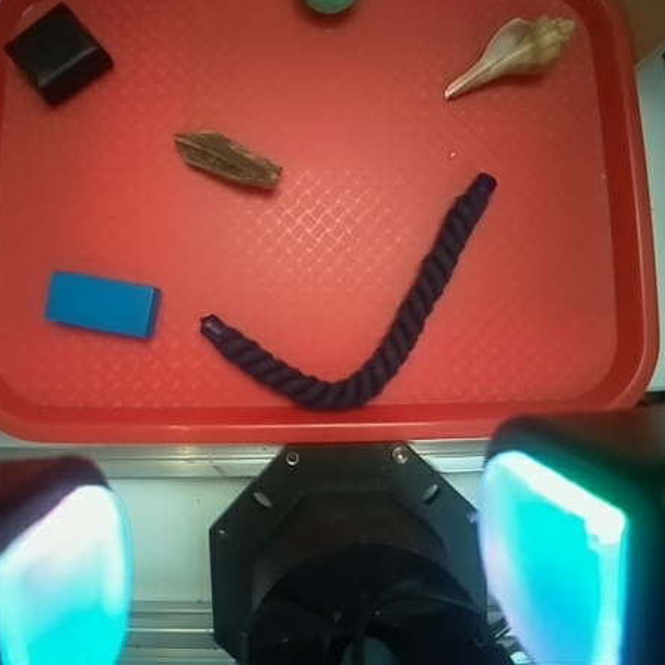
If a sheet slid horizontally across the camera's lens and covered the black block located at [59, 54] before the wood chip located at [228, 162], which side did it come in from, left or right? Answer: left
If this photo were mirrored horizontally, would the blue block located at [102, 302] appear to the left or right of the seashell? Answer: right
If the seashell were turned to face the black block located at [59, 54], would it be facing to the left or right in the photo? Answer: left
If pixel rows were numbered from the bottom of the photo upward, which of the black block located at [59, 54] or the wood chip located at [228, 162] would sit on a lower-numbered row? Answer: the wood chip
